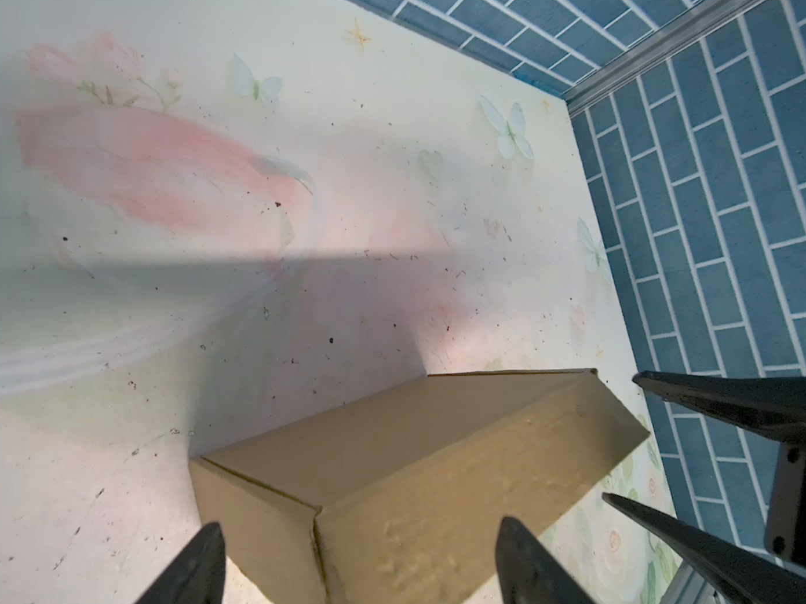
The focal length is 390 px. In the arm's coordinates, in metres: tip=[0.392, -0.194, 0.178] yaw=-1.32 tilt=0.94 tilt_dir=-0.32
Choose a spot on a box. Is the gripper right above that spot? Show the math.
Box: at (359, 504)
Spot straight below the gripper: (285, 514)
Offset right in the image ≈ 0.020 m
Offset up in the image ≈ 0.001 m
Image right, in the arm's axes = (cos(yaw), sin(yaw)) = (cos(-1.32), sin(-1.32)) = (0.248, -0.969)
Image up, in the arm's axes = (-sin(yaw), cos(yaw)) = (0.969, 0.248)
Move = offset right · image right + offset up · image up = 0.020 · (0.248, -0.969) + 0.001 · (0.969, 0.248) = (0.006, -0.019) m
New position = tip + move = (0.392, -0.194) + (0.006, -0.019) = (0.398, -0.213) m
Length of the move = √(0.006² + (-0.019)²) = 0.01992 m
Lined up (within 0.02 m)? 0.01992 < 0.02, so yes
